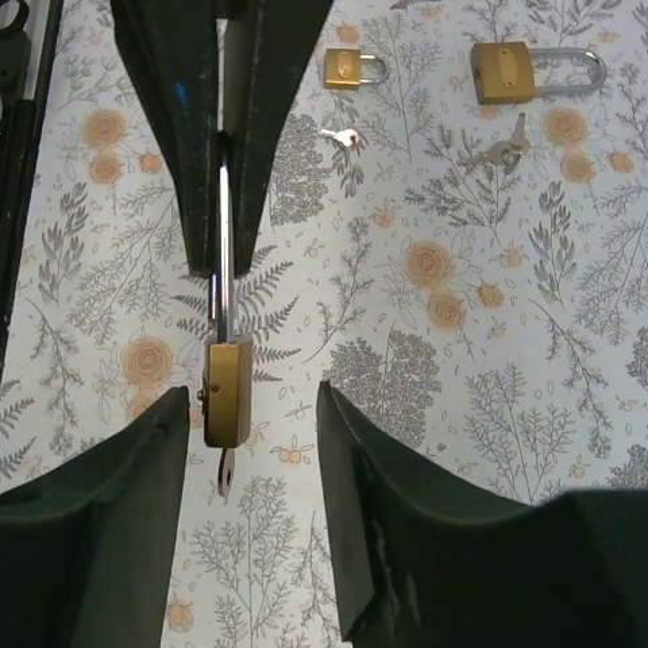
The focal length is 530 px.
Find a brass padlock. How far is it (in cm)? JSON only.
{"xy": [502, 66], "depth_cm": 45.7}
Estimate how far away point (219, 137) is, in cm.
12.6
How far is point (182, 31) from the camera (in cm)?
10.8
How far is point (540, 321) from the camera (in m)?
0.416
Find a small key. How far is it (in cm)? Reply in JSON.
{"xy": [348, 135], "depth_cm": 46.0}
